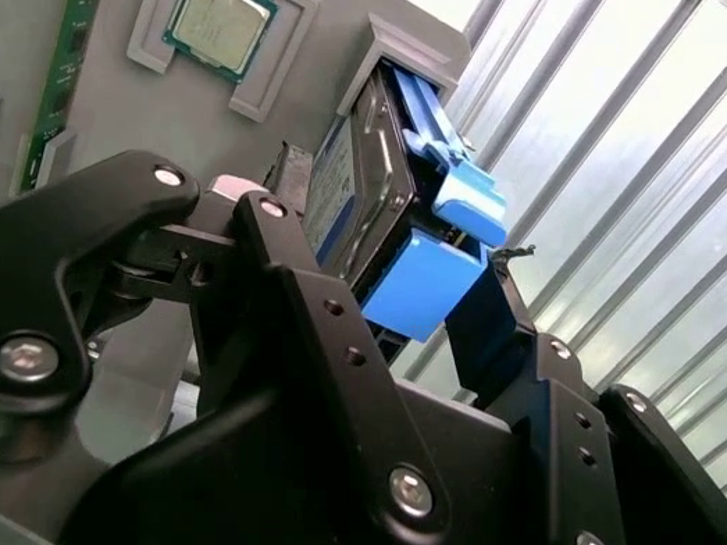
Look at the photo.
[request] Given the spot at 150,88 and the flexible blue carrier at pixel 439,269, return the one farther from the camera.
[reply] spot at 150,88
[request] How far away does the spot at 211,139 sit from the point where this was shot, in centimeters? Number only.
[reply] 26.5
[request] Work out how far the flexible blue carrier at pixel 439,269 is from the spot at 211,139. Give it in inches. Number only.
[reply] 7.0
